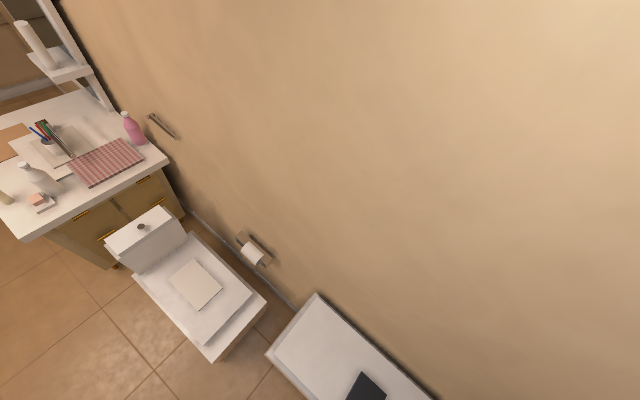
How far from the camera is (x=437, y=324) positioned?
2.595ft

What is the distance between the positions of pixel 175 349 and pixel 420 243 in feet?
6.43

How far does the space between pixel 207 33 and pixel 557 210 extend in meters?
0.81

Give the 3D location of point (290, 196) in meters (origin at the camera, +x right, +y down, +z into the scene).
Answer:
(-0.104, -0.012, 0.886)

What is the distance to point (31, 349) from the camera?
1620 mm

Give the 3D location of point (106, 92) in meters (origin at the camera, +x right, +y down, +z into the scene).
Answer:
(-1.363, -0.686, 1.599)

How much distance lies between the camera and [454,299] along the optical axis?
66.0 centimetres

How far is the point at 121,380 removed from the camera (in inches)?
64.17

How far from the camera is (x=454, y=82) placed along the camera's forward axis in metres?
0.36

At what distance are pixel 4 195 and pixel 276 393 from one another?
6.223ft

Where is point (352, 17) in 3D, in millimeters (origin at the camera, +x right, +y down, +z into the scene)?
(51, -284, 390)

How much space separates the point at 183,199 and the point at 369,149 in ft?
6.86

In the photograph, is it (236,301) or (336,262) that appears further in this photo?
(236,301)

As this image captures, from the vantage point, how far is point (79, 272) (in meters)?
1.89

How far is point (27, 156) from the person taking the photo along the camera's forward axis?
1.33m

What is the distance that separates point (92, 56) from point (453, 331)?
2063 mm

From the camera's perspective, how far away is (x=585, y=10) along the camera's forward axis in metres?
0.25

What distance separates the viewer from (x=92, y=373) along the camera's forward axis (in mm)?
1619

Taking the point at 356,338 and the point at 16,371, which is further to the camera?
the point at 16,371

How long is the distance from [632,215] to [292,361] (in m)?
1.19

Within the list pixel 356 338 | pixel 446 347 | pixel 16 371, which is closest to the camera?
pixel 446 347

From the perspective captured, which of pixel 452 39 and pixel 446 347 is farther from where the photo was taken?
pixel 446 347

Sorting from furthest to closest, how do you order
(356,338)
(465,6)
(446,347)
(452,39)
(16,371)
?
1. (16,371)
2. (356,338)
3. (446,347)
4. (452,39)
5. (465,6)
